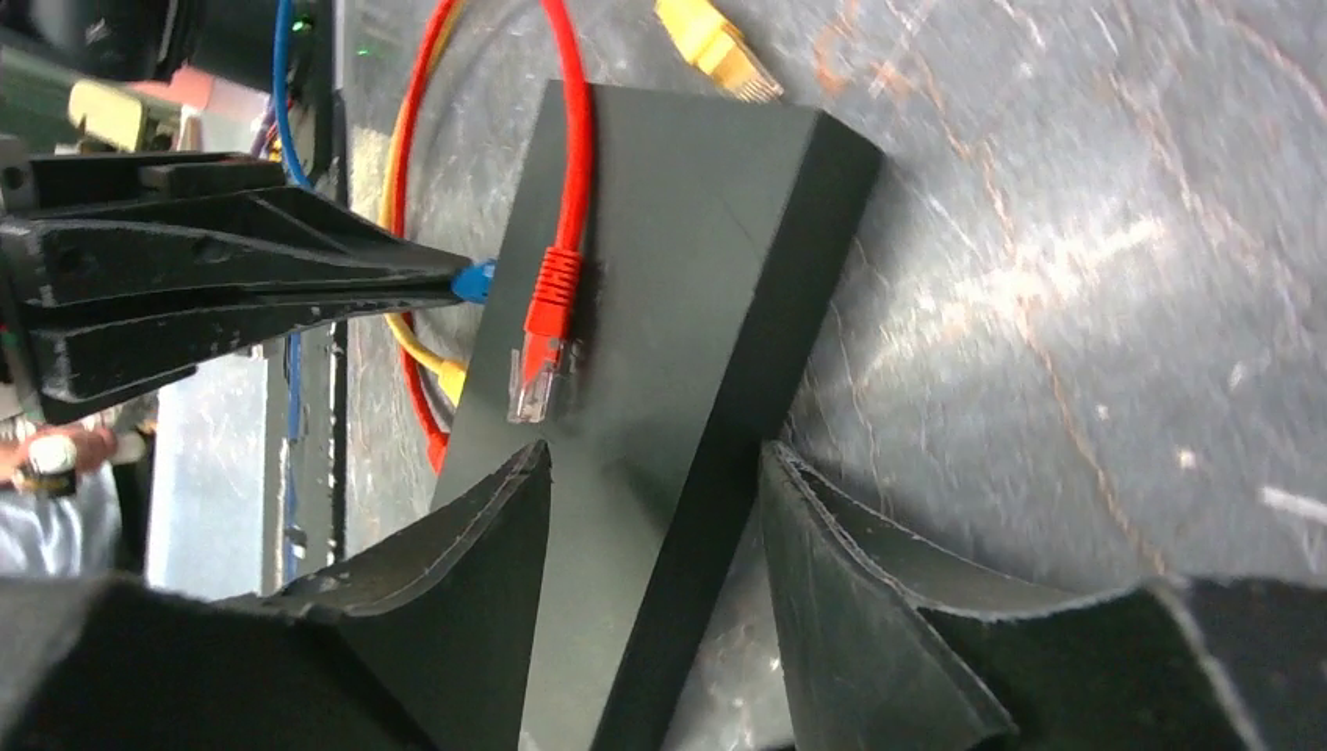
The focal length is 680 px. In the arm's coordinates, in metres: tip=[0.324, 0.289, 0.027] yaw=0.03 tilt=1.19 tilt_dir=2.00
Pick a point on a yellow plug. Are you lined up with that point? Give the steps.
Yellow plug: at (706, 38)
Going straight down, the gripper lands at: (655, 455)
Gap right in the picture ≈ 0.011 m
Gap up in the picture ≈ 0.099 m
Picture right, in the arm's axes = (cos(yaw), sin(yaw)) = (cos(0.03), sin(0.03)) = (1.000, 0.030)
Picture up, in the arm's axes = (-sin(yaw), cos(yaw)) = (-0.030, 1.000)
Move = gap right × picture right + gap up × picture up = 0.011 × (1.000, 0.030) + 0.099 × (-0.030, 1.000) = (0.008, 0.099) m
New position = tip + move = (0.324, 0.289) + (0.008, 0.099) = (0.332, 0.388) m
Distance to move = √(0.008² + 0.099²) = 0.099 m
Lined up (within 0.02 m)? 0.099 ≥ 0.02, so no
